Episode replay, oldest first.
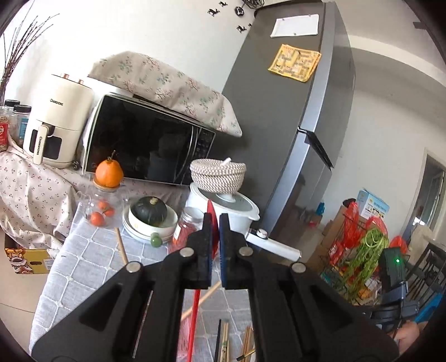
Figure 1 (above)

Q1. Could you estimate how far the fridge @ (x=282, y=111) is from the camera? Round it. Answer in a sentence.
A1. The scene depth at the fridge @ (x=282, y=111) is 0.66m.

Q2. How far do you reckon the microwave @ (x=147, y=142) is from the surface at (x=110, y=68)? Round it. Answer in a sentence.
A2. The distance of the microwave @ (x=147, y=142) from the surface at (x=110, y=68) is about 0.27m.

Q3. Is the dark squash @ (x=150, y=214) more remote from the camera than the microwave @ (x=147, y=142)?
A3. Nope

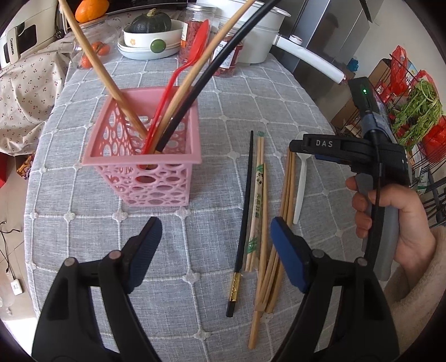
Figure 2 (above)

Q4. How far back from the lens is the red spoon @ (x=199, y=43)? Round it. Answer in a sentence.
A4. In this image, the depth of the red spoon @ (x=199, y=43) is roughly 0.10m.

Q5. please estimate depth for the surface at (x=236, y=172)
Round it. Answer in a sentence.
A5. The distance from the camera to the surface at (x=236, y=172) is 0.22m.

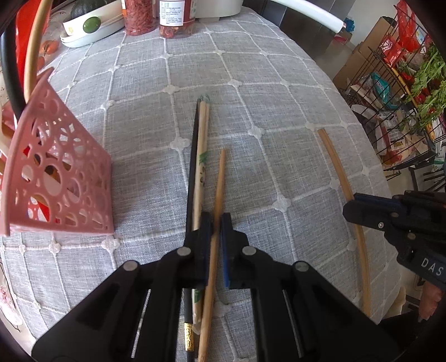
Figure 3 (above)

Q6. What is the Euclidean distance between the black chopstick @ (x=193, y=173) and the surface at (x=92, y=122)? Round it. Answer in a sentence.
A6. The black chopstick @ (x=193, y=173) and the surface at (x=92, y=122) are 0.12m apart.

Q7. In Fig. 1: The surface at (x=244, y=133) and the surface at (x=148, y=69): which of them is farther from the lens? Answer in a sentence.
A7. Of the two, the surface at (x=244, y=133) and the surface at (x=148, y=69), the farther is the surface at (x=244, y=133).

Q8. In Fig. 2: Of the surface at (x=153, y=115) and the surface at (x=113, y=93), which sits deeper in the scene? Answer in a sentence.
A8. As for the surface at (x=153, y=115) and the surface at (x=113, y=93), the farther away is the surface at (x=153, y=115).

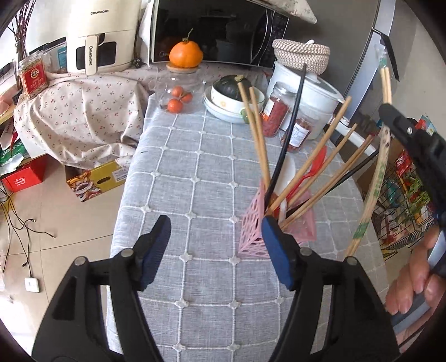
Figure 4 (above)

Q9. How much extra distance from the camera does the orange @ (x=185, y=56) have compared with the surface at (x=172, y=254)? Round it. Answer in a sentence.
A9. From the viewpoint, the orange @ (x=185, y=56) is farther than the surface at (x=172, y=254) by approximately 0.09m.

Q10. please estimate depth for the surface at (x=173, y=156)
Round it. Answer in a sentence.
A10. Looking through the camera, the surface at (x=173, y=156) is about 0.33m away.

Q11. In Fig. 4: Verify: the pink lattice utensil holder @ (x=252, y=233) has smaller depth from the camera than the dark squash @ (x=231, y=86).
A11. Yep

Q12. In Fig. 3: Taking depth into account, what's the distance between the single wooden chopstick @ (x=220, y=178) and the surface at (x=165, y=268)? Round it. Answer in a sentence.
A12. As the crow flies, the single wooden chopstick @ (x=220, y=178) to the surface at (x=165, y=268) is 0.08m.

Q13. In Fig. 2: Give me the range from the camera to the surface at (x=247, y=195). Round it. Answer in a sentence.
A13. The surface at (x=247, y=195) has a depth from the camera of 0.20m.

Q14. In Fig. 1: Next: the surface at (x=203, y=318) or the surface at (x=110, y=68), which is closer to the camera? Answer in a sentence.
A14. Of the surface at (x=110, y=68) and the surface at (x=203, y=318), the one nearer the lens is the surface at (x=203, y=318).

